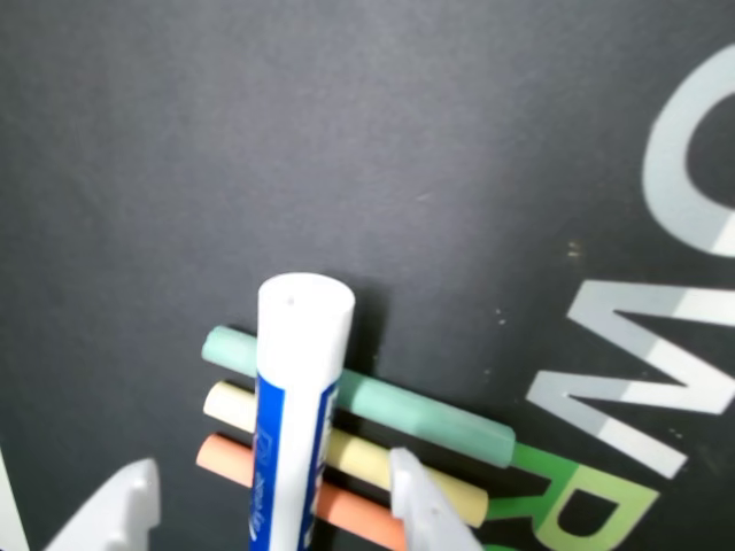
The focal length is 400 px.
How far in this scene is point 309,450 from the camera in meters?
0.086

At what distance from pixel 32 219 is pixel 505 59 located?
0.127 metres

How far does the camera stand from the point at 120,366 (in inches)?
4.92

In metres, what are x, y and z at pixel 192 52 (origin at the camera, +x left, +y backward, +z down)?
(0.036, -0.084, -0.048)

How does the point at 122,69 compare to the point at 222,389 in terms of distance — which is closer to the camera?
the point at 122,69

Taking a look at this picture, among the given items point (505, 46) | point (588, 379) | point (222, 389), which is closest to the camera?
point (505, 46)

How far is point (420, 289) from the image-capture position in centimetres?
9.3

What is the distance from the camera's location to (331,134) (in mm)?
84

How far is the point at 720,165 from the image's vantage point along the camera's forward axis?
0.071 m

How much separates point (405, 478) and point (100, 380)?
0.105m

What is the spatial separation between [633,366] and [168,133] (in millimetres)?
117

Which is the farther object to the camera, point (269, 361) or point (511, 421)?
point (511, 421)

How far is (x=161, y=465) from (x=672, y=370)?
0.154m

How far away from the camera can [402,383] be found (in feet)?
0.341

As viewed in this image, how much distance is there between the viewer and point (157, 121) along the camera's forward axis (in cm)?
9.2

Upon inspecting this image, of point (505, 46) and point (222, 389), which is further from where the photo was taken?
point (222, 389)

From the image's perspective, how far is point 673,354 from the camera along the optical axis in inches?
3.35

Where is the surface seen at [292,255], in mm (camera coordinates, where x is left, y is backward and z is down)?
(18, -97, -6)

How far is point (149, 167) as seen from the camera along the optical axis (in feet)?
0.317

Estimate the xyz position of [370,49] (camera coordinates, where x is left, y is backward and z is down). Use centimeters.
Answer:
(-0.1, -7.7, -4.4)

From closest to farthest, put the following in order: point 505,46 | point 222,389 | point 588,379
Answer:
point 505,46 → point 588,379 → point 222,389

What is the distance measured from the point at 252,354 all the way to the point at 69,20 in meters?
0.087

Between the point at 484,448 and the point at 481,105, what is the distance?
0.075m
